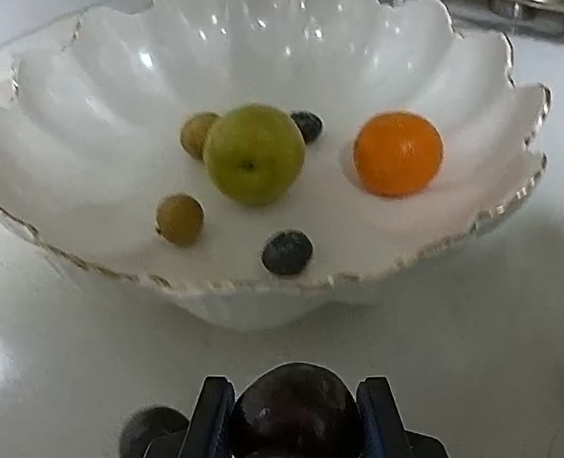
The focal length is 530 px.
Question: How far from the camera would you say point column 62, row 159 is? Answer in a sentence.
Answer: From the lens, point column 62, row 159 is about 26.9 cm away.

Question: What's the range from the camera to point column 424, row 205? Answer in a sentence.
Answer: Seen from the camera, point column 424, row 205 lies at a depth of 25.0 cm.

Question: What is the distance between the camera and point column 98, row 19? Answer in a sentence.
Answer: Point column 98, row 19 sits 30.9 cm from the camera.

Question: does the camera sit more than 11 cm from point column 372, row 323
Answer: Yes

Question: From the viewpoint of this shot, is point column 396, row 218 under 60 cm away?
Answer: Yes

